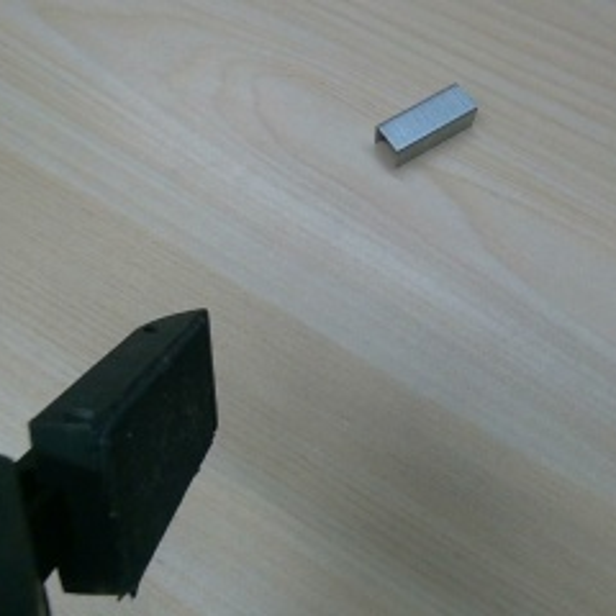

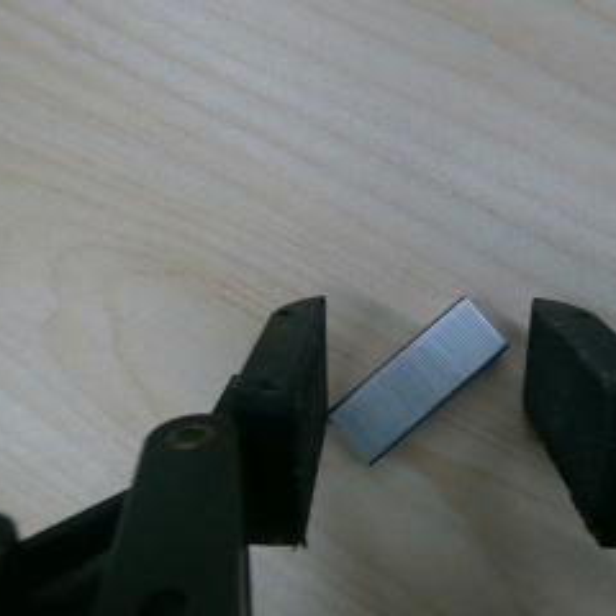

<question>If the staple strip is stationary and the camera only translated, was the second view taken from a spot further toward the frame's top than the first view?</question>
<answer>yes</answer>
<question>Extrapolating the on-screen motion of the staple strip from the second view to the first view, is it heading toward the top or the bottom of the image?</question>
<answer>the top</answer>
